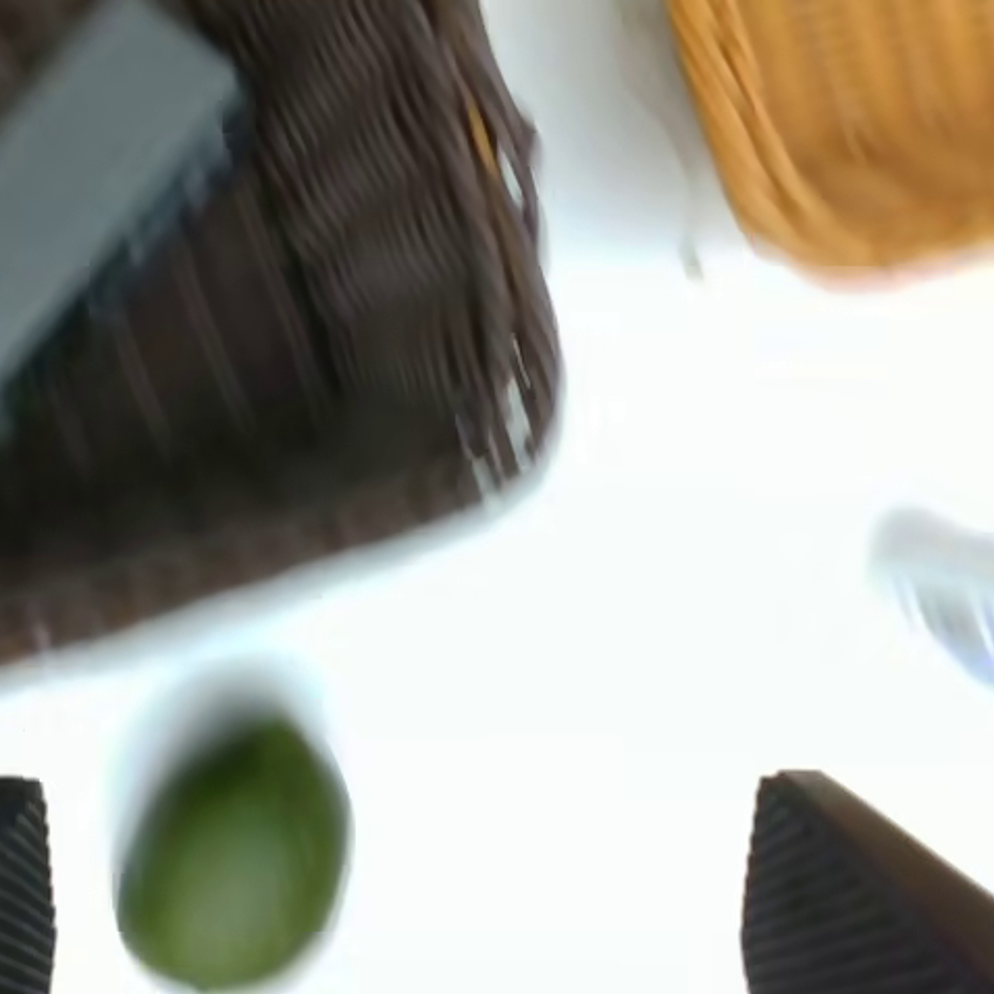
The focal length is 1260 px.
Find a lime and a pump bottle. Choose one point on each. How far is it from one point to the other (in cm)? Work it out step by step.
Lime: pixel (233, 851), depth ≈ 30.9 cm
Pump bottle: pixel (5, 238), depth ≈ 26.1 cm
Gap across the image ≈ 14.6 cm
Depth gap = 30.9 - 26.1 = 4.8 cm
Straight-line distance = √(gap across the image² + depth gap²) = √(14.6² + 4.8²) = 15.4 cm
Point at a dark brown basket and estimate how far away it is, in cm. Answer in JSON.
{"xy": [377, 310], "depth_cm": 30.0}
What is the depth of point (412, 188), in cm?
27.0
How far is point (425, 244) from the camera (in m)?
0.271
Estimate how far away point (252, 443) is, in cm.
32.5
